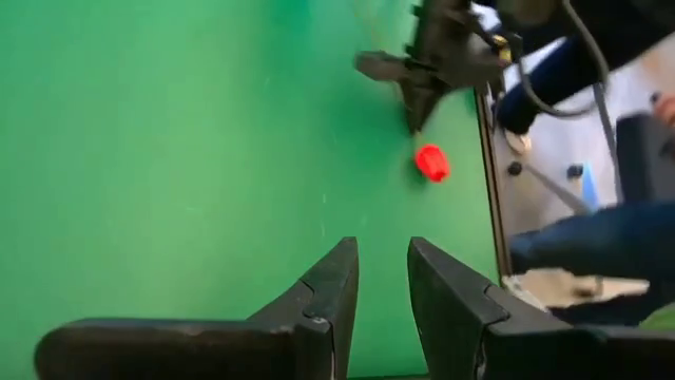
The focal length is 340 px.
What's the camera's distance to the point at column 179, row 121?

0.364 meters.

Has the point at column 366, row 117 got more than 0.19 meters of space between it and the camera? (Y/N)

Y.

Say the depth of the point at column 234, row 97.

0.393 meters.

